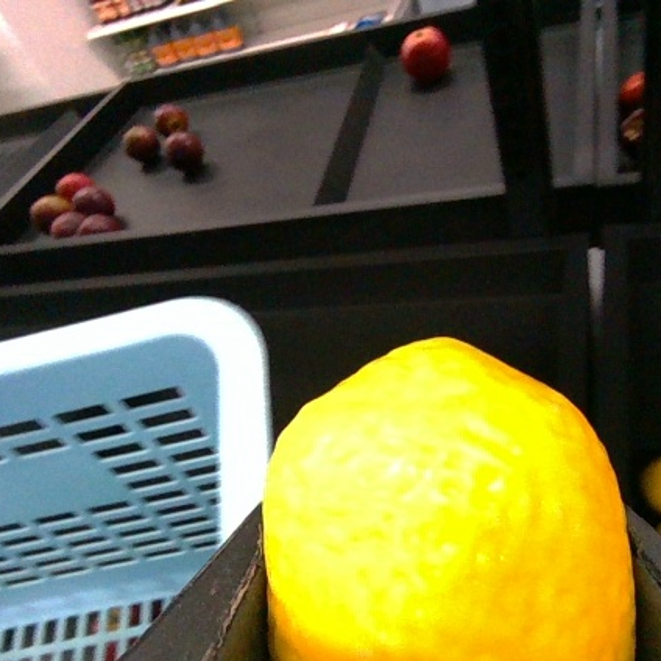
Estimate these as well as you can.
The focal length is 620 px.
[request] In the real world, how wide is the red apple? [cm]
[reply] From the image, the width of the red apple is estimated at 9.5cm.
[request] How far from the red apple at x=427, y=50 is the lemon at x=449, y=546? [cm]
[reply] The real-world distance between the lemon and the red apple is approximately 125.5cm.
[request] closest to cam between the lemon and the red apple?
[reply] In the depth comparison of the lemon and the red apple, the closer one is the lemon.
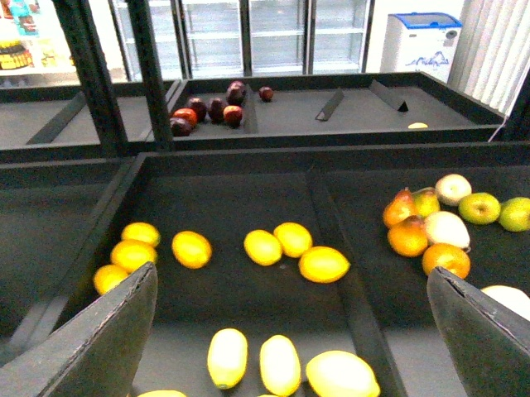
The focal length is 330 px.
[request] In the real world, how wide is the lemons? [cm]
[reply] From the image, the width of the lemons is estimated at 7.9cm.
